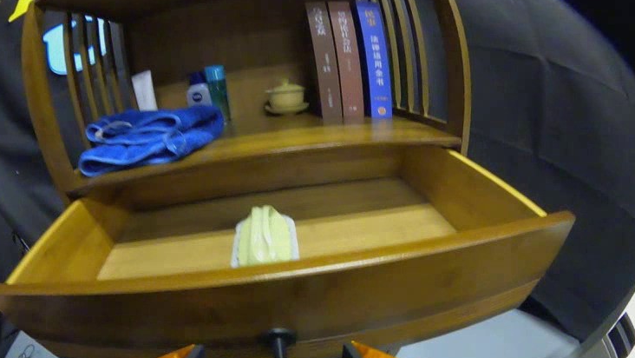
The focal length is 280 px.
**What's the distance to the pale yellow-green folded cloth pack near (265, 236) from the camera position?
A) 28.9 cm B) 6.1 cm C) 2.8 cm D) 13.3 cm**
A

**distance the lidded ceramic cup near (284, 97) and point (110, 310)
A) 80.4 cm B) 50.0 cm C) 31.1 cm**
B

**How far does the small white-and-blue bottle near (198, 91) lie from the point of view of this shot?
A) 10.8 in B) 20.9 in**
B

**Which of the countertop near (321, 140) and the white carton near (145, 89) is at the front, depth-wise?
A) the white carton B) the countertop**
B

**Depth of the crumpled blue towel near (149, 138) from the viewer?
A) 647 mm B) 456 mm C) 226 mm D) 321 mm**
D

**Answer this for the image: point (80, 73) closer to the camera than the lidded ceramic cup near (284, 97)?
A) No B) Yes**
B

